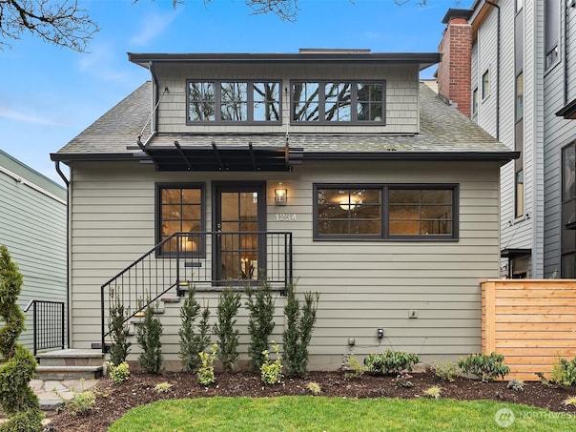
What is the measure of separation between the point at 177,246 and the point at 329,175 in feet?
8.29

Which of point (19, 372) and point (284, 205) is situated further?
point (284, 205)

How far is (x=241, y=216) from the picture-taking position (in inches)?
287

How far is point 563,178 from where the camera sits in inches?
383

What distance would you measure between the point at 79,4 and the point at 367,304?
5.31 metres

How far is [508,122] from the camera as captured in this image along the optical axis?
11.9m

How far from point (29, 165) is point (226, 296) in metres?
7.48

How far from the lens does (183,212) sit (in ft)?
23.8

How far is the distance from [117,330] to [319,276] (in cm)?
296

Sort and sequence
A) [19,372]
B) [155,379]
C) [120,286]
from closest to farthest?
[19,372]
[155,379]
[120,286]

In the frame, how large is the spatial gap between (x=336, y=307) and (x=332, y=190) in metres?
1.81

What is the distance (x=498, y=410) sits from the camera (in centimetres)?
490

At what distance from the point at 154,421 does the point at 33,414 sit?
1.10 m

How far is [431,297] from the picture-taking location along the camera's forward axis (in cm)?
702

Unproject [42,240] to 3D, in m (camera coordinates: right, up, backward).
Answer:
(-6.09, -0.61, -11.37)

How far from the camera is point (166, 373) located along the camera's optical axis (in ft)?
20.8

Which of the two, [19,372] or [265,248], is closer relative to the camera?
[19,372]

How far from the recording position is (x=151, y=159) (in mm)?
6733

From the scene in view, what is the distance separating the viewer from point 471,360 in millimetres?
6217

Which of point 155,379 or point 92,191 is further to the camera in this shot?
point 92,191

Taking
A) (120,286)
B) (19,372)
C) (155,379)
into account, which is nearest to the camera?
(19,372)

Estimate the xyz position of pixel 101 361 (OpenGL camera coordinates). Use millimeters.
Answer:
(-2584, -2022, -6364)

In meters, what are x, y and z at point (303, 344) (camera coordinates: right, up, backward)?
(0.21, -1.69, -6.07)
